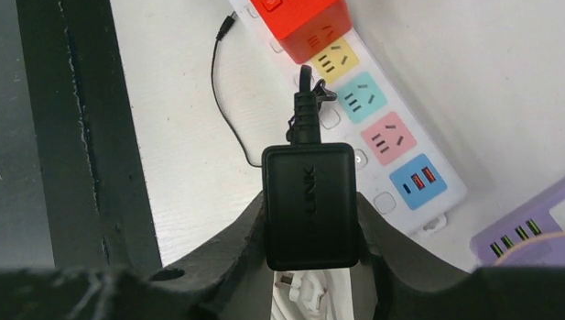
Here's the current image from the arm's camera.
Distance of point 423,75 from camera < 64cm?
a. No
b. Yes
b. Yes

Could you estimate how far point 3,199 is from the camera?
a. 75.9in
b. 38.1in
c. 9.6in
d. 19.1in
d. 19.1in

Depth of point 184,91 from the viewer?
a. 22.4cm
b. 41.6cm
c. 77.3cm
b. 41.6cm

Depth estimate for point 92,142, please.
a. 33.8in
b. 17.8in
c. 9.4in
b. 17.8in

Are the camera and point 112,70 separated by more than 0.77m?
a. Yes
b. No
b. No

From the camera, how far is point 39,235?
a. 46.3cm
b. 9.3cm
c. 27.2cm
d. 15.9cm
a. 46.3cm

